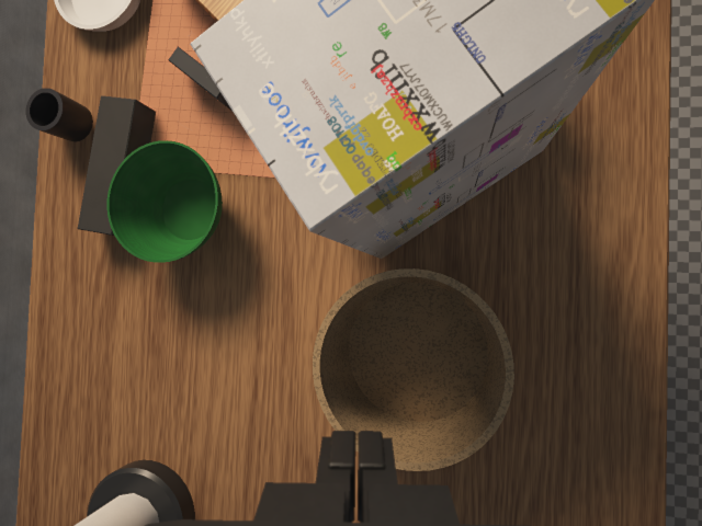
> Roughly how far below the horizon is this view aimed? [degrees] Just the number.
78
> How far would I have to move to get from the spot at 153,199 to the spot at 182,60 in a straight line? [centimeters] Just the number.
12
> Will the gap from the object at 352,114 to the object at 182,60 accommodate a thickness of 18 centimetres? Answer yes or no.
No
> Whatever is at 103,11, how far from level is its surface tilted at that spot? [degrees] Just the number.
0
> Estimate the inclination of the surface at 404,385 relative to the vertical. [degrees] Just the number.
90
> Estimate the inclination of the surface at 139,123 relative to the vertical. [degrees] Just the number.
0
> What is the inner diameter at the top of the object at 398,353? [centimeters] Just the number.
11
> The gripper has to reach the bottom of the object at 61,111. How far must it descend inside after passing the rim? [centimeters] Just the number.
3
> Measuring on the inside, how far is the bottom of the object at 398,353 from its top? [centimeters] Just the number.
7
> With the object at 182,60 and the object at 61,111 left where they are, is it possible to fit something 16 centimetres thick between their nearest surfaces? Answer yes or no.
No
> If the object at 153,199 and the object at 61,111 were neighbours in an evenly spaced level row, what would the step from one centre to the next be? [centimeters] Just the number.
15
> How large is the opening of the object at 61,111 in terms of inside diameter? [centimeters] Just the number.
3
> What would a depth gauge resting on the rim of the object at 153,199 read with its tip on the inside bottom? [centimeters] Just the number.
4
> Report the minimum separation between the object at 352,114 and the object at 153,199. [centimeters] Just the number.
7
